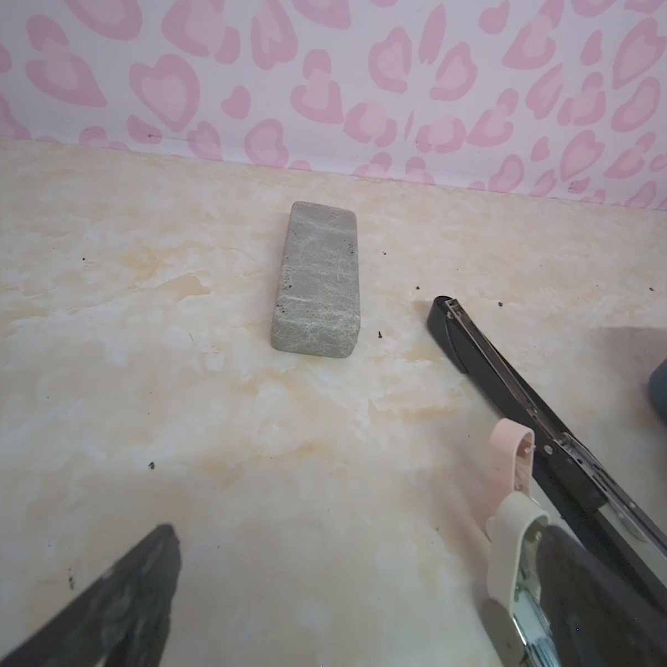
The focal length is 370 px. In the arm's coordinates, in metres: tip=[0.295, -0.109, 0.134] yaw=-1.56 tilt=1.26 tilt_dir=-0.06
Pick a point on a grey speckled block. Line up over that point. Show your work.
Grey speckled block: pixel (318, 297)
Where the gripper would land: (295, 638)
Offset right in the picture ≈ -0.006 m, after correcting for the viewing angle (in raw pixels, the point is right of the landing spot)
Offset up in the picture ≈ 0.192 m
Picture right, in the arm's axes = (cos(yaw), sin(yaw)) = (cos(-1.56), sin(-1.56)) = (0.011, -1.000)
Picture up, in the arm's axes = (-sin(yaw), cos(yaw)) = (1.000, 0.011)
Move = offset right * picture right + offset up * picture up = -0.006 * (0.011, -1.000) + 0.192 * (1.000, 0.011) = (0.192, 0.008) m
New position = tip + move = (0.295, -0.109) + (0.192, 0.008) = (0.487, -0.101) m
Distance to move = sqrt(0.192^2 + 0.008^2) = 0.192 m
Lined up before the move (within 0.02 m)? 0.192 >= 0.02, so no
